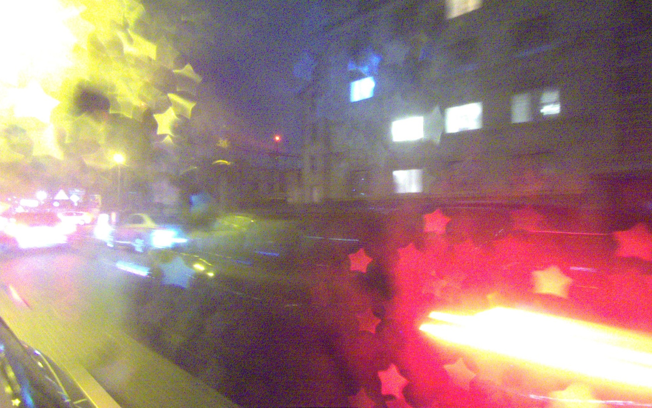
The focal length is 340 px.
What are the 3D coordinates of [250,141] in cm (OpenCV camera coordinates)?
(-368, -309, 1762)

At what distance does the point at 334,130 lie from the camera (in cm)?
2286

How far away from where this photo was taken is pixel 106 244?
13.3m

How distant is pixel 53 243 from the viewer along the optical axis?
11.5m

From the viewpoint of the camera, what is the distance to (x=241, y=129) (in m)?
17.2

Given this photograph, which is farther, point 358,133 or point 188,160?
point 188,160

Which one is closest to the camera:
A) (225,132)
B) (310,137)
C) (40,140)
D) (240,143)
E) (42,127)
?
(225,132)

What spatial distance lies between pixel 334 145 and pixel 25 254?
16.7m

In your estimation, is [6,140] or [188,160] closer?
[188,160]

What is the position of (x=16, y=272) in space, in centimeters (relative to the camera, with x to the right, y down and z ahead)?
(-693, 154, 770)

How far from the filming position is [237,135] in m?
16.9

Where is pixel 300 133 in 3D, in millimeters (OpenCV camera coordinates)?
(-2147, -7141, 35958)

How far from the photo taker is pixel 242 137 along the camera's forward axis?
18192mm

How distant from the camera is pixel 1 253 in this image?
36.6ft

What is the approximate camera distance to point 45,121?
67.9 ft

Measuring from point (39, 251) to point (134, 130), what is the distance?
53.9 ft

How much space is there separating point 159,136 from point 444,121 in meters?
20.9

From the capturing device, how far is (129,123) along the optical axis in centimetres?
2606

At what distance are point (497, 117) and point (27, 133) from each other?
30.9 m

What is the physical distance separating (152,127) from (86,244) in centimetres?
1235

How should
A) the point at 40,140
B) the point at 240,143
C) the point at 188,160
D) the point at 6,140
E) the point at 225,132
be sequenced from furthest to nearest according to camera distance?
the point at 6,140
the point at 188,160
the point at 40,140
the point at 240,143
the point at 225,132

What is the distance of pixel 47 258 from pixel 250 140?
10.1m

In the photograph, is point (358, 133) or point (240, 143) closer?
point (240, 143)
